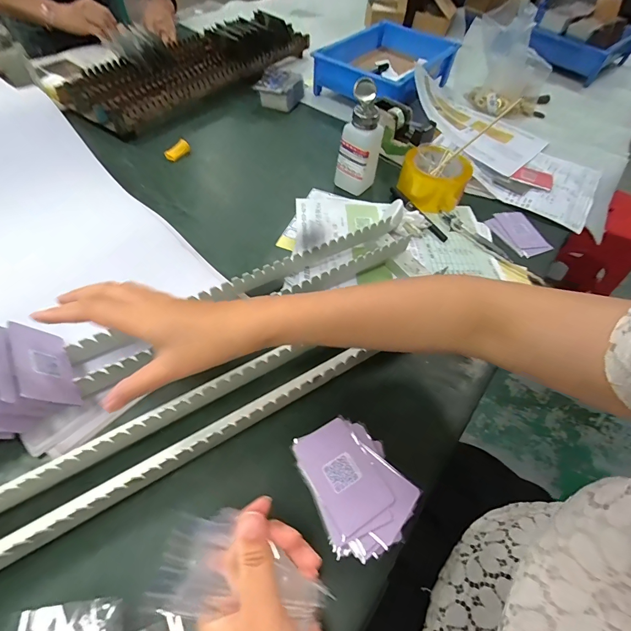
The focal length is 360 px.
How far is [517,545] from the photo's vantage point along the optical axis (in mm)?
371

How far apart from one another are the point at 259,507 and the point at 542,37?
3.494 feet

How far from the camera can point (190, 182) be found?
23.19 inches

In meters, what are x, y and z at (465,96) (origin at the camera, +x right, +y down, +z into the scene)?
(0.333, -0.485, 0.789)

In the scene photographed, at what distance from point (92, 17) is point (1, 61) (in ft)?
1.04

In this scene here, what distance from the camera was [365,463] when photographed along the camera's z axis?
324 millimetres

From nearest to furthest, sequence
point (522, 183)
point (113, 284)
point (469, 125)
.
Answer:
point (113, 284), point (522, 183), point (469, 125)

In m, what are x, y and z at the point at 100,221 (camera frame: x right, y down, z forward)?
(-0.274, -0.120, 0.454)

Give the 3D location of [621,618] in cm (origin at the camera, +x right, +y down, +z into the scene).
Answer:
(17.8, 17.6, 20.7)

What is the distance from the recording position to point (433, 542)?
421 millimetres

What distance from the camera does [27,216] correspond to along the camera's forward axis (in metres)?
0.44

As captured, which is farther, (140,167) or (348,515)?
(140,167)

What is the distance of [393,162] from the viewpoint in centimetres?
64.6

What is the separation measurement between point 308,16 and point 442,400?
132.2 cm

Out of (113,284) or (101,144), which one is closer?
(113,284)

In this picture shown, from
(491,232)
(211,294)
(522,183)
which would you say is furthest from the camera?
(522,183)

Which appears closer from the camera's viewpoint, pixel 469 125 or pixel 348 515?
pixel 348 515

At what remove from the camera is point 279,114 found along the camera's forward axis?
0.75m

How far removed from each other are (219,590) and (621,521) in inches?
9.77

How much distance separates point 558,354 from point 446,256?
0.28 meters

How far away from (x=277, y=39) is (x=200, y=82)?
0.720 ft

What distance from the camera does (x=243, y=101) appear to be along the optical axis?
2.505 feet

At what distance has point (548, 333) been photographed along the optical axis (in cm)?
27.9
